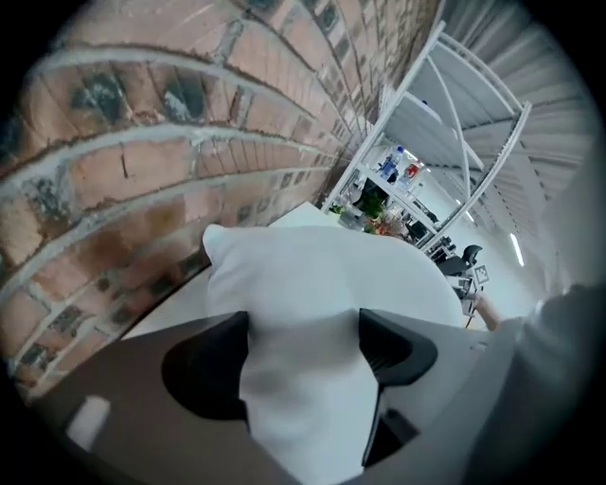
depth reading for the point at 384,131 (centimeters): 102.8
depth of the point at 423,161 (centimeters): 96.8
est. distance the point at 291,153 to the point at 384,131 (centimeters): 139.0
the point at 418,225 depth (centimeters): 339.9
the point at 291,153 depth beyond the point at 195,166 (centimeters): 15.1
